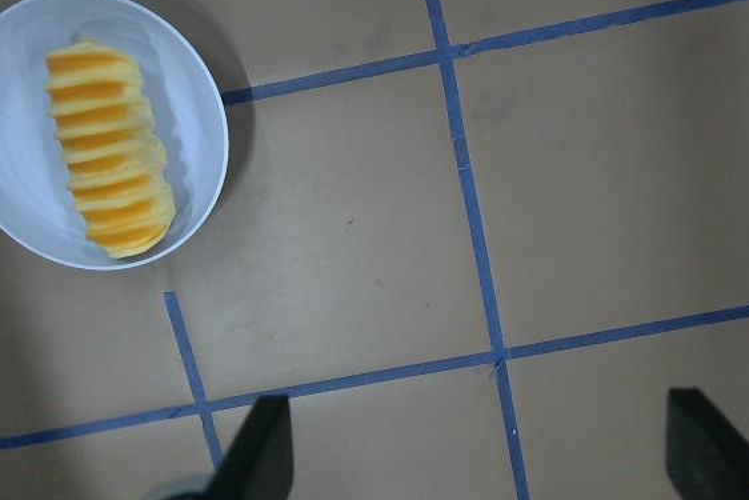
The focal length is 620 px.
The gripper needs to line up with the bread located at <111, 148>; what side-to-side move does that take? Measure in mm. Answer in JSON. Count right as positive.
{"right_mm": -231}
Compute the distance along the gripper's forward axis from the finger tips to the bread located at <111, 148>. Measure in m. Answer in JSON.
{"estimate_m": 0.272}
